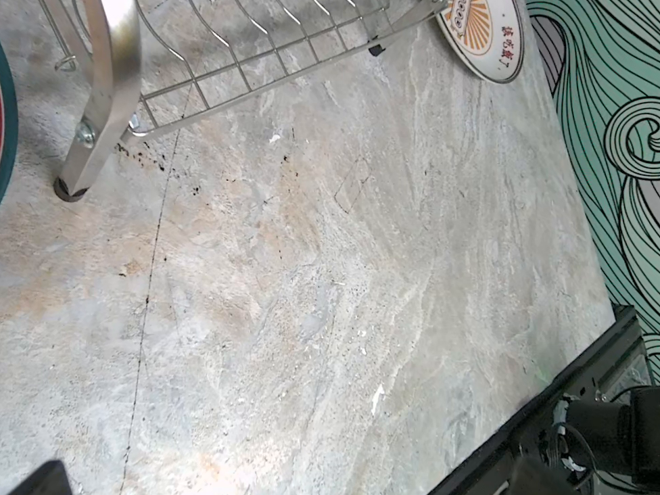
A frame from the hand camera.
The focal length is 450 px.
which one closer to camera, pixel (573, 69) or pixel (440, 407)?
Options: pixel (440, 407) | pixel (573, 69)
pixel (440, 407)
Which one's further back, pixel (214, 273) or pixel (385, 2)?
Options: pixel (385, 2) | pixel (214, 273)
pixel (385, 2)
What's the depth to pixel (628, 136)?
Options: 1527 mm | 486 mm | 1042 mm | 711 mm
711 mm
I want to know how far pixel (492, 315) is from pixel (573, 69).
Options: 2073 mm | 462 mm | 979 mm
462 mm
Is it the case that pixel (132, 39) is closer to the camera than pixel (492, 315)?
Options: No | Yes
Yes
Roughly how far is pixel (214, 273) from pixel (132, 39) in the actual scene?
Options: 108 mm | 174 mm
174 mm
